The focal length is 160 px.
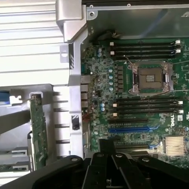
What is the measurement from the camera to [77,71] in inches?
8.78

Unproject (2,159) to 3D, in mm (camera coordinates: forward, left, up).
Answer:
(370, 224, -157)

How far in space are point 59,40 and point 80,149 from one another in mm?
277

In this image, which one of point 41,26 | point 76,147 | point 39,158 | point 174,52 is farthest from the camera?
point 41,26

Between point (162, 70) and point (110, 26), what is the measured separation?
0.162 metres

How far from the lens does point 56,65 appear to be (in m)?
0.380

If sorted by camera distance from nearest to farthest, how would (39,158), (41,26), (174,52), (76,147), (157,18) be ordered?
(76,147) < (157,18) < (39,158) < (174,52) < (41,26)

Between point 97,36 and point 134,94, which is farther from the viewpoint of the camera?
point 134,94

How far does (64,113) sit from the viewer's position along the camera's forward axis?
0.379 meters

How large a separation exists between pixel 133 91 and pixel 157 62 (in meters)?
0.087

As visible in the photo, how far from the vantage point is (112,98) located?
358 millimetres

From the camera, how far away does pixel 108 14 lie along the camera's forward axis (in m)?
0.223

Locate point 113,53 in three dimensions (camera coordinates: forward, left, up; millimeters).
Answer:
(339, -42, 89)

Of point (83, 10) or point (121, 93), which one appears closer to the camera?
point (83, 10)

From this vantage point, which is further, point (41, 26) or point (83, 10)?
point (41, 26)

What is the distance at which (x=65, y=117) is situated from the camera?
379mm

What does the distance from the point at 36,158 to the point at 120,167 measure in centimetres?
26.3

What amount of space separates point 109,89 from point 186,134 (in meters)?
0.210

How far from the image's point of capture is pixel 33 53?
38.0 cm

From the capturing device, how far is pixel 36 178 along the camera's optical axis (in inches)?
3.08

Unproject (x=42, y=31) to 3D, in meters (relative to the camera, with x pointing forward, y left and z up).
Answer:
(0.380, 0.127, 0.155)

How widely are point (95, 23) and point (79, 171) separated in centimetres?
24.4

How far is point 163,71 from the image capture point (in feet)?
1.162
